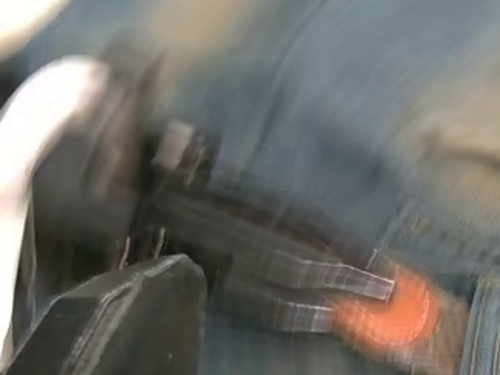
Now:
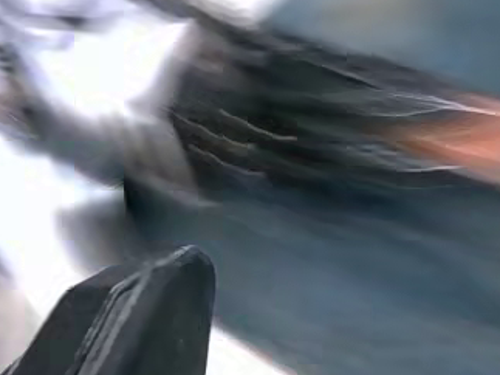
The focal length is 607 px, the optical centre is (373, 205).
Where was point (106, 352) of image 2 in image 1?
on the gripper
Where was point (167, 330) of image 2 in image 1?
on the gripper
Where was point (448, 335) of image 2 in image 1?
hidden
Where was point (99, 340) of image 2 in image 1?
on the gripper
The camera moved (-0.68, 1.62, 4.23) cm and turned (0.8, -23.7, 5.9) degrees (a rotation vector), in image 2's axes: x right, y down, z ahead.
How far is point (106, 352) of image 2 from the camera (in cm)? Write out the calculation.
In image 1: it moves with the camera, so can't triangulate
Depth ≈ 6.4 cm
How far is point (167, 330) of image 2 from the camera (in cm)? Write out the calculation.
In image 1: it moves with the camera, so can't triangulate
Depth ≈ 7.5 cm
